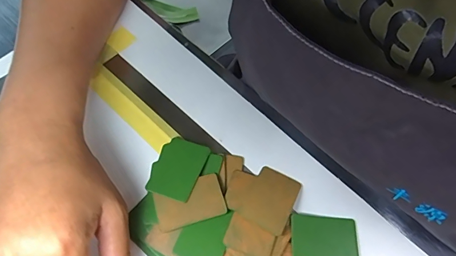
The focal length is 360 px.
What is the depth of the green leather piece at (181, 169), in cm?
29.0
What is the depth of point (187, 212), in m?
0.27
